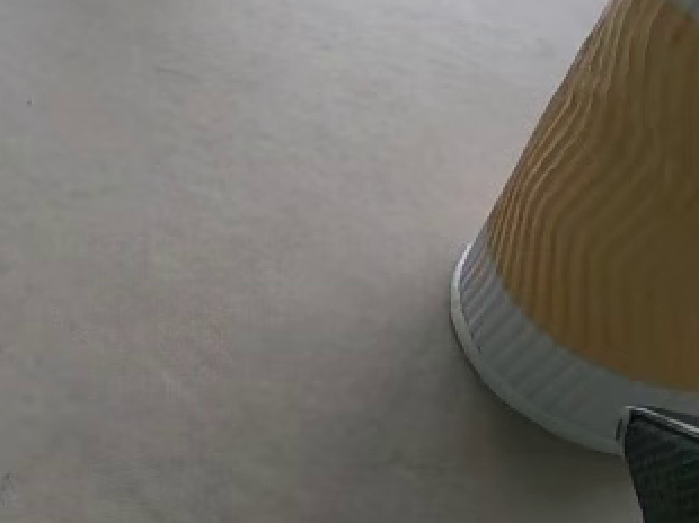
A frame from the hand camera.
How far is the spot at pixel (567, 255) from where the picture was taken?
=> 6.6 in
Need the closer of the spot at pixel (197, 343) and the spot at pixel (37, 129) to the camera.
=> the spot at pixel (197, 343)
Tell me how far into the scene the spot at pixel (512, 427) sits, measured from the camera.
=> 7.0 in
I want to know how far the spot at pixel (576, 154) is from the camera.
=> 6.4 in
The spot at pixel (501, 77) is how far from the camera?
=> 10.3 in
